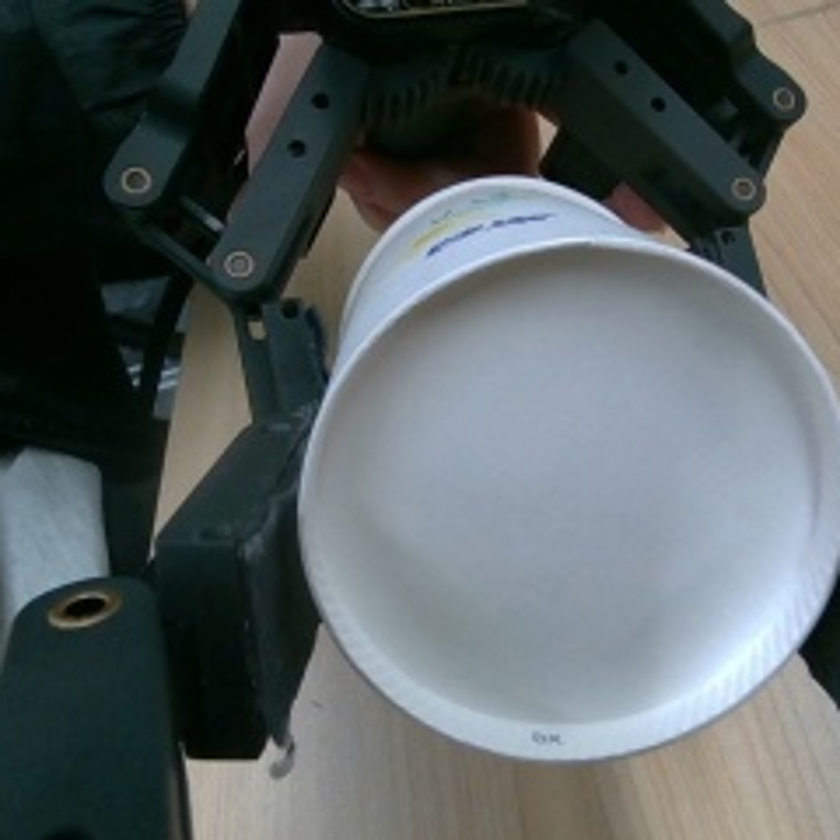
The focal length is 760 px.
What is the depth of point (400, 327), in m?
0.071
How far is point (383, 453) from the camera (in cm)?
7.4
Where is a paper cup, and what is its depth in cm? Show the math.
Position in the image: (579, 498)
Opposite edges: (335, 376), (817, 617)
Size in pixels = √((817 − 335)² + (617 − 376)²) = 539 px
Physical size ≈ 5.4 cm
Depth = focal length × physical size / size in pixels = 760 × 5.4 / 539 = 7.6 cm
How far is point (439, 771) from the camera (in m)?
0.198
